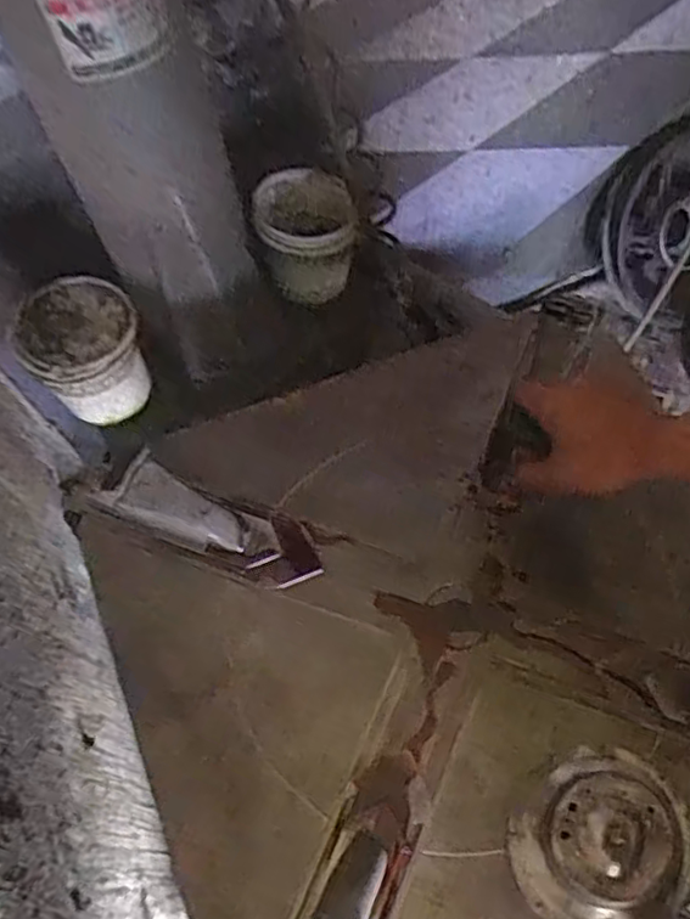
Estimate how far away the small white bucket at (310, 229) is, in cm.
95.9
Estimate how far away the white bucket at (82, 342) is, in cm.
87.4
